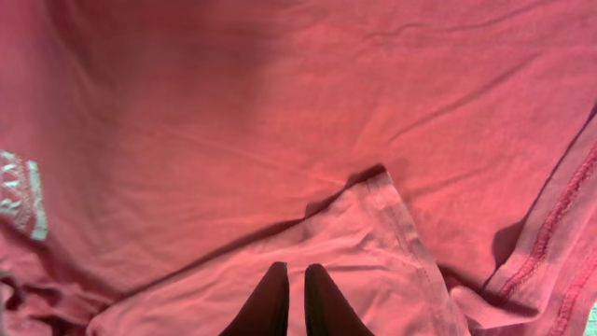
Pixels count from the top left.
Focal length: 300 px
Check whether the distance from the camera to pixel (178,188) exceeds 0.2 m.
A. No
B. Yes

B.

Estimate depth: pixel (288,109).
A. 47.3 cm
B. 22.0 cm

B.

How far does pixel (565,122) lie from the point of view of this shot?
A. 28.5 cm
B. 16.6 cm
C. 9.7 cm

B.

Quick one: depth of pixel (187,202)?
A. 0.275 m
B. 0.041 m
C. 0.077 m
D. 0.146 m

A.

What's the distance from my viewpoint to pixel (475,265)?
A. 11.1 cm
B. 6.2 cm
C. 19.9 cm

C.

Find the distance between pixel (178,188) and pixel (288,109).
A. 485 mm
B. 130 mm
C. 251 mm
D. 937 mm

B.

